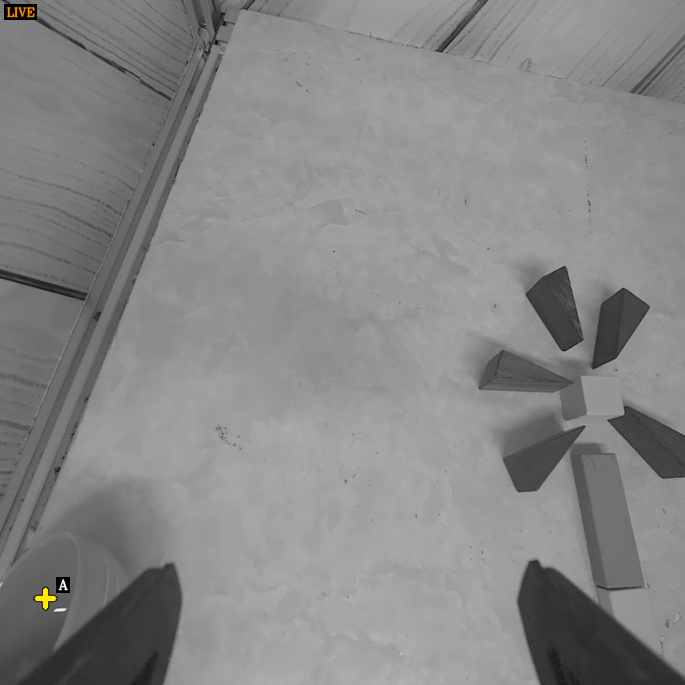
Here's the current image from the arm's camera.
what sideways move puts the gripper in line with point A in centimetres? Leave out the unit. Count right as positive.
-19.3
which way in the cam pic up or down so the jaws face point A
down
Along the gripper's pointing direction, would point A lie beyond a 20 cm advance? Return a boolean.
False
